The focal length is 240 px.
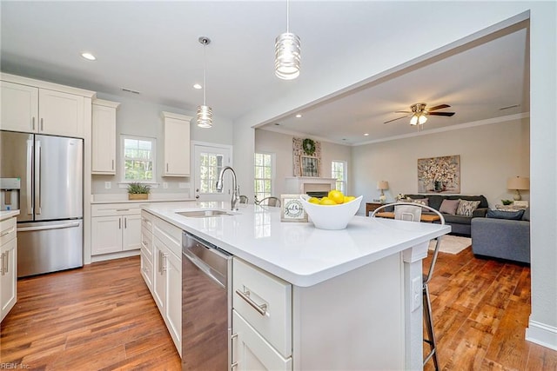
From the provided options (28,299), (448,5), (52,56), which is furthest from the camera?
(52,56)

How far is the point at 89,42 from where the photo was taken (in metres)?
2.51

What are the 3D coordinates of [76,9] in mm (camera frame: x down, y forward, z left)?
(-1532, 2066, 1755)

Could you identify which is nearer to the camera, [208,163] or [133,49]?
[133,49]

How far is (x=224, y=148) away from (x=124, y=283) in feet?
10.5

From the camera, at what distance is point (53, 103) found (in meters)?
3.08

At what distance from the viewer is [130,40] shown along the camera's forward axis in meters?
2.48

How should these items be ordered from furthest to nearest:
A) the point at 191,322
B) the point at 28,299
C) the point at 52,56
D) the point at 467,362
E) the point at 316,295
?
1. the point at 52,56
2. the point at 28,299
3. the point at 467,362
4. the point at 191,322
5. the point at 316,295

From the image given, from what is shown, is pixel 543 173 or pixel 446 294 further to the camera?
pixel 446 294

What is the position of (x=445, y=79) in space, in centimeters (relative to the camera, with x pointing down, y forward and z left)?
(-149, 334, -234)

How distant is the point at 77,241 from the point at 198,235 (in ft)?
10.1

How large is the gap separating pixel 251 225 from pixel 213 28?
206 cm

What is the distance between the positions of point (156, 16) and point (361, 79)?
211 cm

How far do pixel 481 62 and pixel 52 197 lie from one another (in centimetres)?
554

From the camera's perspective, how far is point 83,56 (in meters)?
2.79

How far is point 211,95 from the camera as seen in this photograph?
3.95 meters

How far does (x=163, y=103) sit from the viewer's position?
4344 millimetres

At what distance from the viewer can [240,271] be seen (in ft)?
2.76

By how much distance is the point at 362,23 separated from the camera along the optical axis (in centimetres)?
221

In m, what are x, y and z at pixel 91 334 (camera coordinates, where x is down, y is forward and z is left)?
(1.10, 1.77, 1.38)

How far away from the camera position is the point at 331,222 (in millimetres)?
1141

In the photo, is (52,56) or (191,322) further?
(52,56)

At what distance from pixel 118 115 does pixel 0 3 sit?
203 cm
